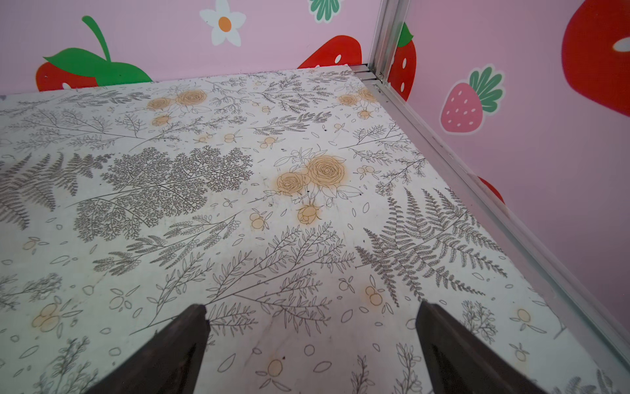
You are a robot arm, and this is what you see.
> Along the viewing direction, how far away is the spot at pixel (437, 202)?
22.0 cm
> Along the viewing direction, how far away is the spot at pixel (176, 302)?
15.5 cm
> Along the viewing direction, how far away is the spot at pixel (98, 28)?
29.5 cm
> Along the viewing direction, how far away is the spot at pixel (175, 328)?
7.8 cm
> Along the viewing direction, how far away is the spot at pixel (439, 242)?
19.3 cm
